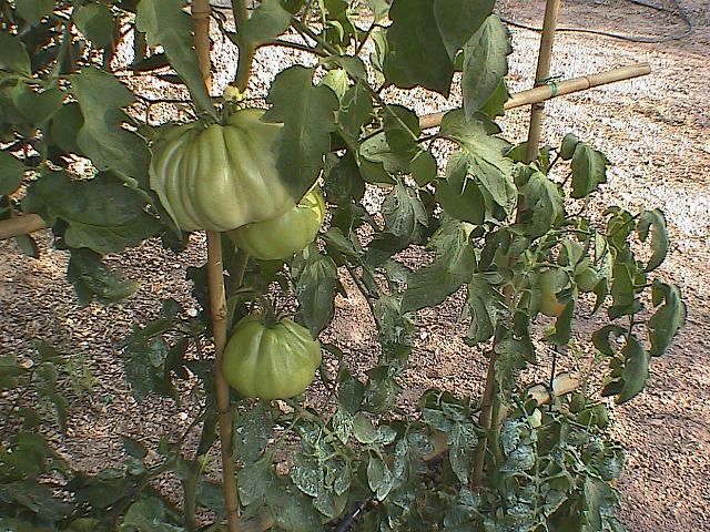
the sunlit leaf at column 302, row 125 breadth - 48 mm.
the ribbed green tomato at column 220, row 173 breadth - 91 mm.
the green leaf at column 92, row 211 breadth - 56 mm.
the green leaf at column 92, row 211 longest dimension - 97 mm.
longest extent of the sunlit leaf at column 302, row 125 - 89 mm.
